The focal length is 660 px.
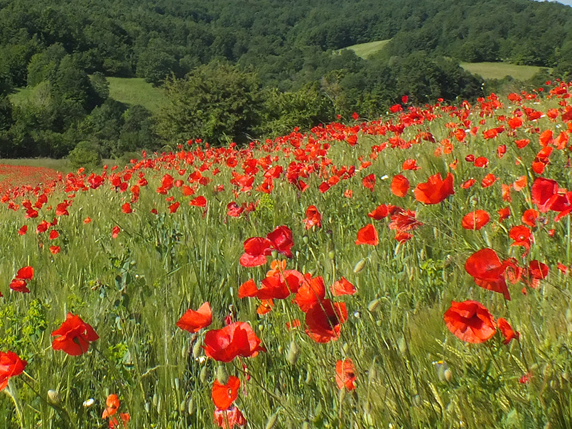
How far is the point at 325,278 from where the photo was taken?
2166 millimetres

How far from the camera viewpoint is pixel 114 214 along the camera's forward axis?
13.6 ft

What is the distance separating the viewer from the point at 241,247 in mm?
2898

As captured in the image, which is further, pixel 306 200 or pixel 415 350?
pixel 306 200

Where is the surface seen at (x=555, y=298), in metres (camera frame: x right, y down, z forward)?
(0.61, 0.19, 1.68)

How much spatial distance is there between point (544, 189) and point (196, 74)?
37163 mm

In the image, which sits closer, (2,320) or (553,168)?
(2,320)

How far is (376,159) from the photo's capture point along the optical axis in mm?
4640

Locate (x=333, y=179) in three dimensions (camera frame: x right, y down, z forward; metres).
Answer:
(0.23, -0.19, 3.52)

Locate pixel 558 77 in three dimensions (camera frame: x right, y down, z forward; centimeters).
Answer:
(411, -215, 1097)

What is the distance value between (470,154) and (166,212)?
6.10ft

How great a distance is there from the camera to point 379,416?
1.24m

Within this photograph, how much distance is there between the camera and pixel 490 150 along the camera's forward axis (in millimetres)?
4509

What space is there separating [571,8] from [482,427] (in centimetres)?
9216

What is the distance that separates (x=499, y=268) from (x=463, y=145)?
3366 mm

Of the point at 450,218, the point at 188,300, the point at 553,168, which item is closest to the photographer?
the point at 188,300

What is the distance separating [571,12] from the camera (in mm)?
79718

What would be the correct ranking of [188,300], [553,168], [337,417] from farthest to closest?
1. [553,168]
2. [188,300]
3. [337,417]

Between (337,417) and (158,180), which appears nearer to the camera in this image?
(337,417)

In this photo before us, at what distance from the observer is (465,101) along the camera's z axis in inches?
347

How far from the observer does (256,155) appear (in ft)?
20.3

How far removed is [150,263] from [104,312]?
2.16 feet

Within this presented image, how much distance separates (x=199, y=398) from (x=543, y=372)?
0.79 m
